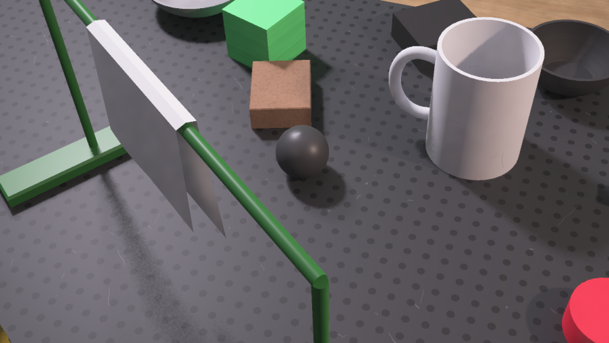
Of the box at (281, 94) and the mug at (474, 105), which is a longer way from the camera? -> box
The point at (321, 9) and the point at (382, 168): which of them is farther from the lens? -> point at (321, 9)
Measure how far the point at (94, 135) and the mug at (474, 105) are from each other. (in metres) Number only. -> 0.305
